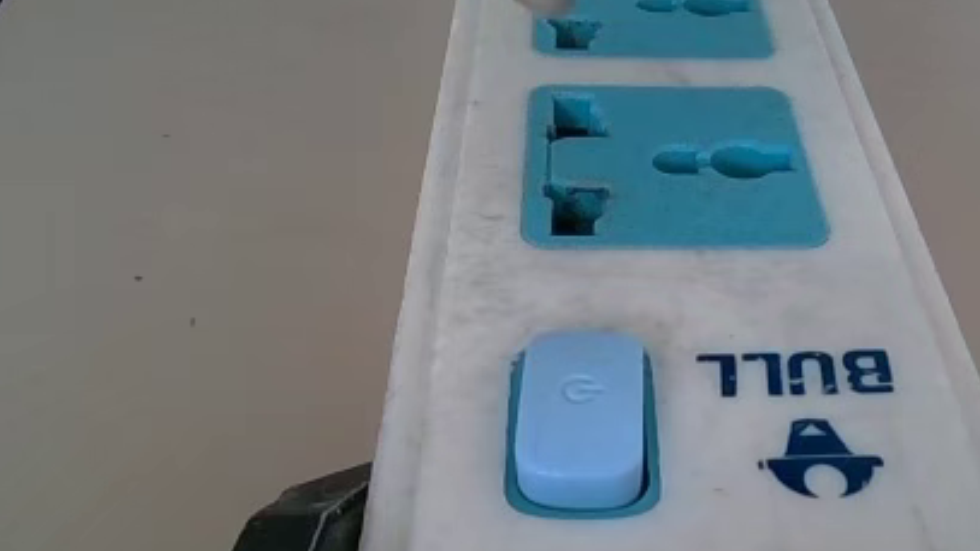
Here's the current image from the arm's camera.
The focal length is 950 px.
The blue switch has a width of 1.0 cm.
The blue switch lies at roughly 7.6 cm from the camera.
